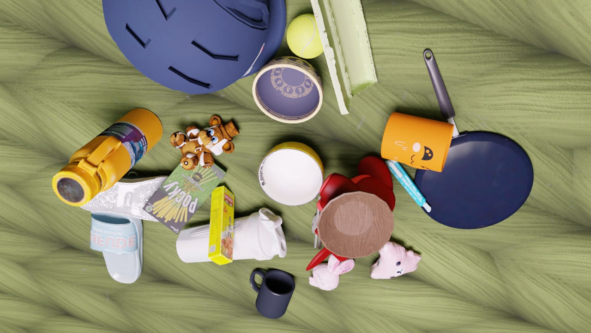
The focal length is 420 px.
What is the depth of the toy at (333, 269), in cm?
88.8
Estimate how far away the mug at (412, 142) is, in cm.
69.7
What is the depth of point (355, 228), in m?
0.64
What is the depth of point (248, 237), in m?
0.81
